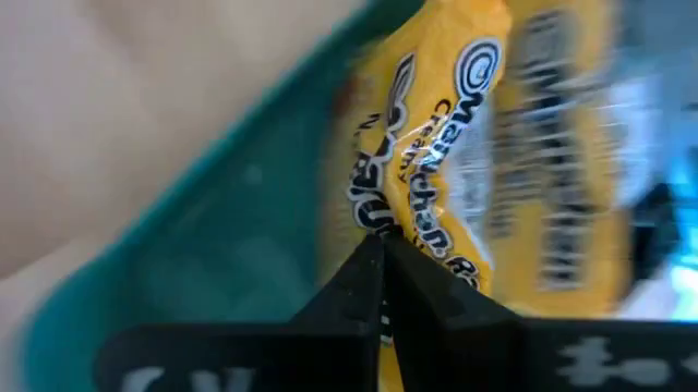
* **pixel (94, 304) z distance from camera:** 15.0 centimetres
* **sensor-to-pixel (493, 35) distance:** 11.2 centimetres
* **farther from lens, pixel (178, 366) or pixel (57, 209):** Pixel (57, 209)
* **range delta pixel (80, 154) minus pixel (358, 271):** 6.5 centimetres
* **pixel (436, 133) distance to camera:** 11.2 centimetres
* **measured distance pixel (493, 35) to pixel (436, 133):** 3.6 centimetres
* **direct distance pixel (94, 304)–pixel (57, 209):** 4.3 centimetres
